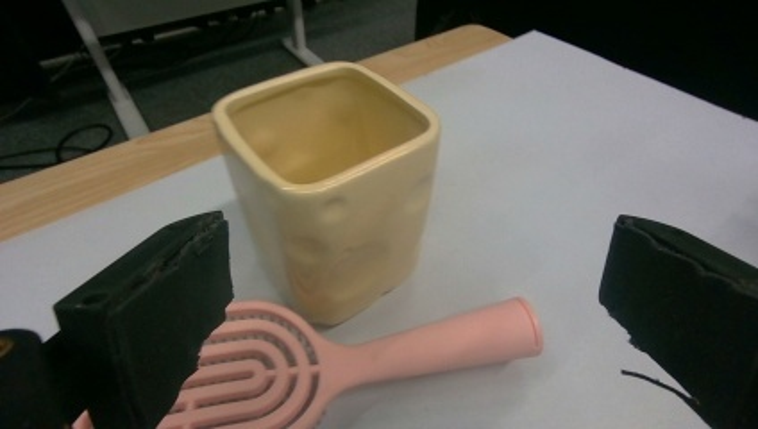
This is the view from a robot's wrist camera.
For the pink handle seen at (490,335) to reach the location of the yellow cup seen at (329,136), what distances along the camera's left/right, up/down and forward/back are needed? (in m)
Left by 0.082m; up by 0.102m; forward by 0.038m.
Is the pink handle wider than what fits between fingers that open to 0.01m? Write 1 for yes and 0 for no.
1
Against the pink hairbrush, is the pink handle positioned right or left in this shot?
Right.
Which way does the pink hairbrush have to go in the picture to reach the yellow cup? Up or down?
Up.
